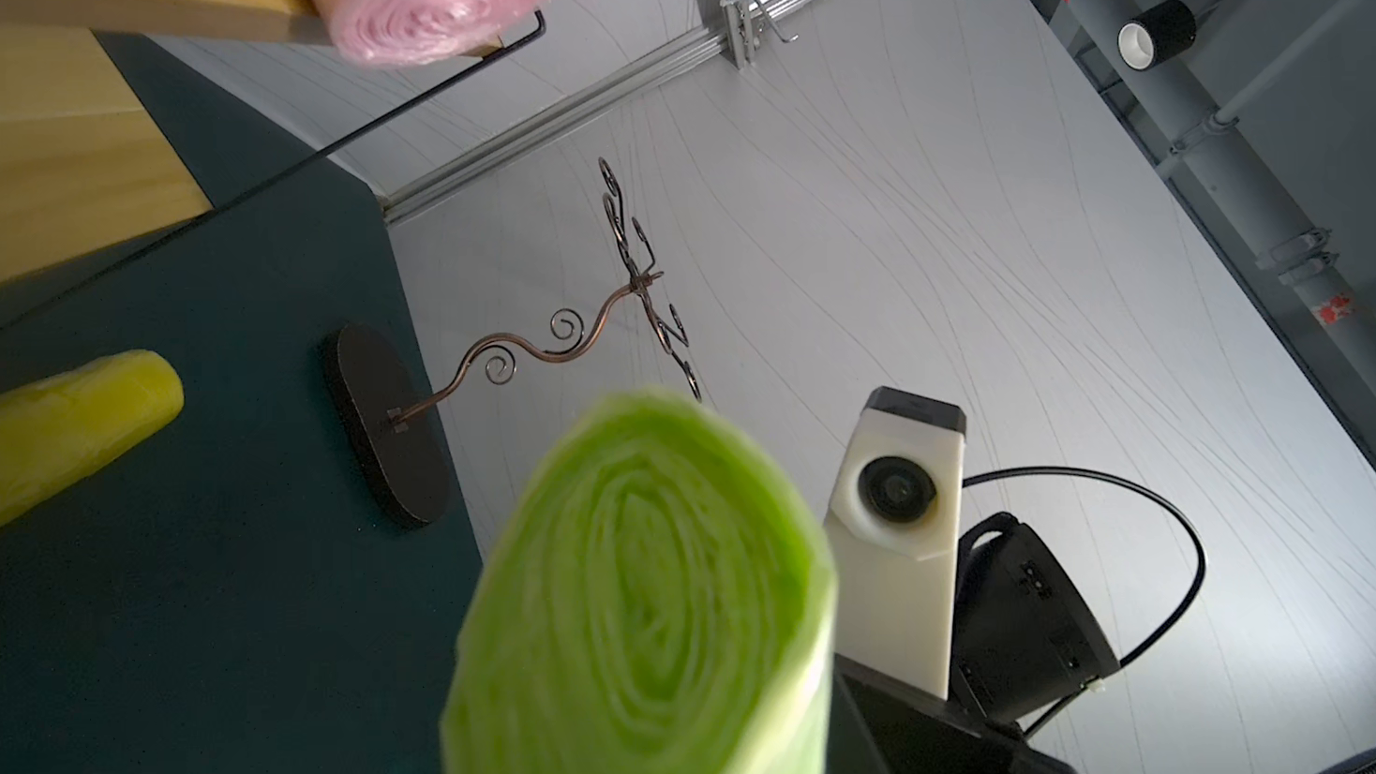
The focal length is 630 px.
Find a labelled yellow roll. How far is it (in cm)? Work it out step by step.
Position in the image: (24, 442)
Endpoints: (13, 390), (46, 498)
Size in pixels = sqrt((46 - 13)^2 + (498 - 390)^2) = 113 px
Actual size: about 5.6 cm
Depth = focal length * actual size / size in pixels = 630 * 5.6 / 113 = 31.2 cm
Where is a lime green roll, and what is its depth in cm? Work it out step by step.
Position in the image: (636, 704)
Endpoints: (460, 632), (830, 654)
Size in pixels = sqrt((830 - 460)^2 + (654 - 632)^2) = 371 px
Actual size: about 4.4 cm
Depth = focal length * actual size / size in pixels = 630 * 4.4 / 371 = 7.5 cm
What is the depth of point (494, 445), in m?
0.825
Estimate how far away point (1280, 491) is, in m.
0.649
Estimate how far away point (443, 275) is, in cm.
92.5
